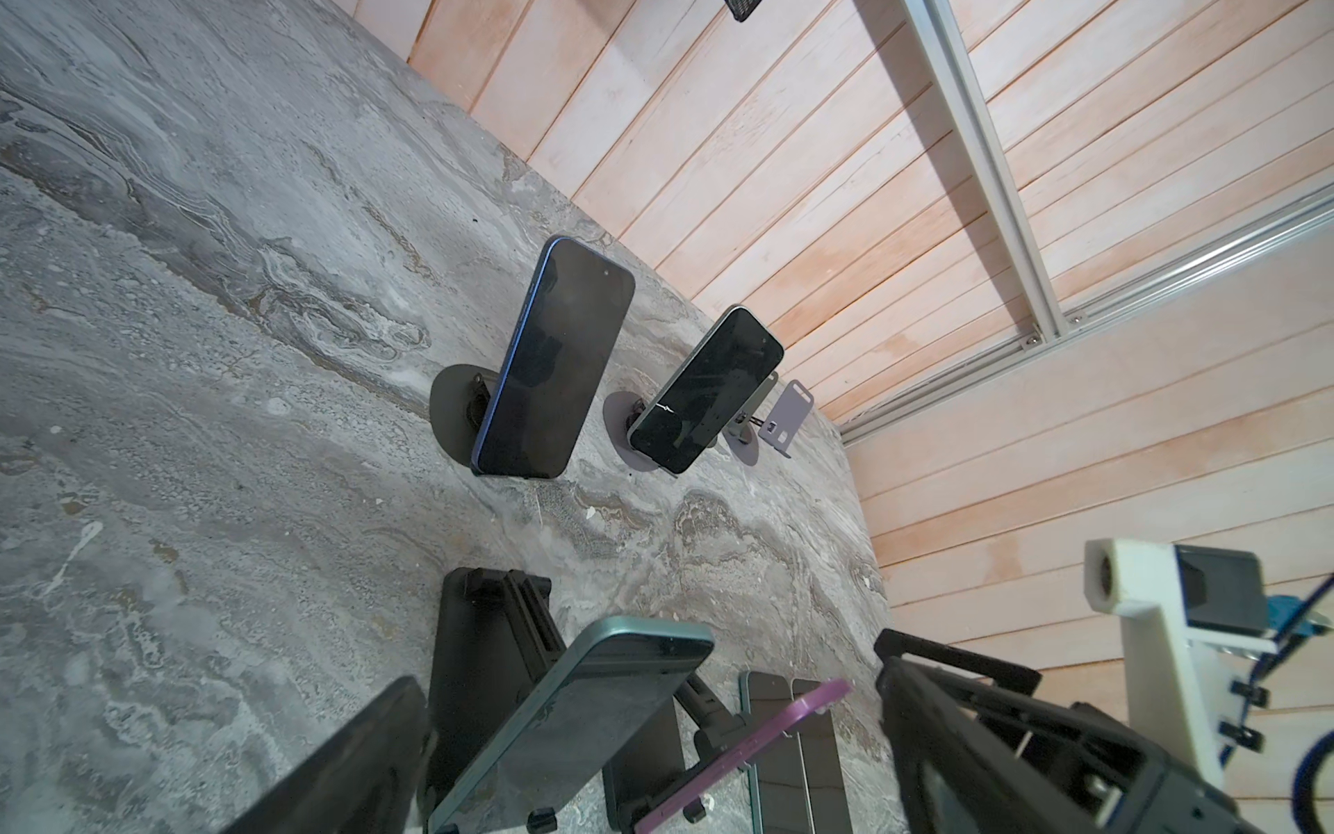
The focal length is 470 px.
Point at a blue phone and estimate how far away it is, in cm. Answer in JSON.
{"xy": [581, 290], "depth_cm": 28.0}
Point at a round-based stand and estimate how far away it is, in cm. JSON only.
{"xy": [451, 389], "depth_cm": 33.2}
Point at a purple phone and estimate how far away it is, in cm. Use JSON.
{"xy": [831, 690], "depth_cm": 24.9}
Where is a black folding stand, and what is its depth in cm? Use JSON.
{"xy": [497, 635], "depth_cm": 28.2}
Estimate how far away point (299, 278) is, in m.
0.29
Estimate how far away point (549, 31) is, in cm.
44.6
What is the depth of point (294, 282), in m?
0.28
